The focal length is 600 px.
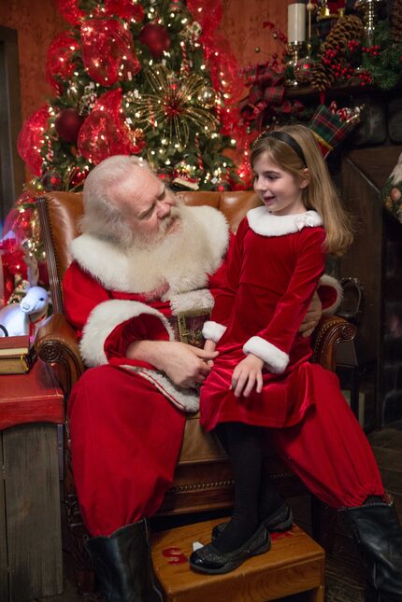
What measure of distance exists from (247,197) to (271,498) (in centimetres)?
122

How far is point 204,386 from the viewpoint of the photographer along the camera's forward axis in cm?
171

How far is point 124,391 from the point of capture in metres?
1.64

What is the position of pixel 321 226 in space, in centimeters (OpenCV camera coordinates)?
(35, -22, 173)

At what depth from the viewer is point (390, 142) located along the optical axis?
2982 millimetres

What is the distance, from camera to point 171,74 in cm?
327

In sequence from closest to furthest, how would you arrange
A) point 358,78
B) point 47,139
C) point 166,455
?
point 166,455, point 358,78, point 47,139

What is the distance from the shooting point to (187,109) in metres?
3.31

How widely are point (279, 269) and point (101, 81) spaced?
75.7 inches

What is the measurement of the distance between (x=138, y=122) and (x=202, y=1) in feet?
2.47

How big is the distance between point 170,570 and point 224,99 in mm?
2713

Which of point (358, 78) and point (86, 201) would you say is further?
point (358, 78)

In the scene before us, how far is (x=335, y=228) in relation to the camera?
174 centimetres

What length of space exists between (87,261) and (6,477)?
697 mm

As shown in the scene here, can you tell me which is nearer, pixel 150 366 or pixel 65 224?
pixel 150 366

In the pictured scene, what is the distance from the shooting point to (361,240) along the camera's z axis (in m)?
3.12

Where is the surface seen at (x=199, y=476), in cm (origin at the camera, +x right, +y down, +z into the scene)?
(0, 50, 173)

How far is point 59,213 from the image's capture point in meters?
2.29

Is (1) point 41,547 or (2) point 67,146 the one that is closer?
(1) point 41,547

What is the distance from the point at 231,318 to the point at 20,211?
6.89ft

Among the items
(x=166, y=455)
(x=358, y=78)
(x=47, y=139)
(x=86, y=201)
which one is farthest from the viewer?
(x=47, y=139)

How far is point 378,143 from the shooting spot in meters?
3.01

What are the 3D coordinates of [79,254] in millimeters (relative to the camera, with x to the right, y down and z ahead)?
(-396, -153, 1971)
